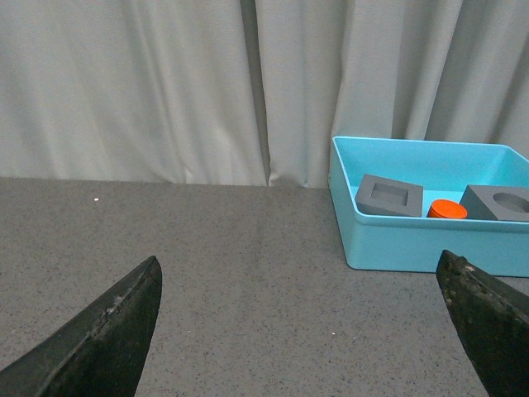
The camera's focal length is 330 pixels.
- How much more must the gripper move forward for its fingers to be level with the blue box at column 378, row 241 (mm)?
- Looks like 267 millimetres.
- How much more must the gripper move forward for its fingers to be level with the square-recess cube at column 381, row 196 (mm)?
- Looks like 346 millimetres.
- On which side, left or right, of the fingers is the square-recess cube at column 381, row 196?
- It's right for the square-recess cube at column 381, row 196.
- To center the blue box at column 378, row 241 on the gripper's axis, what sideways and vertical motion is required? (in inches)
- The alignment correction needed for the blue box at column 378, row 241 in the gripper's own frame is 5.5 inches to the right and 7.5 inches down.
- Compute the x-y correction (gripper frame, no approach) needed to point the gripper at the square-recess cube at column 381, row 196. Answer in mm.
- It's 163 millimetres to the right and 166 millimetres down in the gripper's frame.
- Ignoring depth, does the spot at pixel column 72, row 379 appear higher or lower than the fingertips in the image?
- In the image, the spot at pixel column 72, row 379 appears lower than the fingertips.
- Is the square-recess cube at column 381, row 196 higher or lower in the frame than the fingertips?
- In the frame, the square-recess cube at column 381, row 196 appears higher than the fingertips.
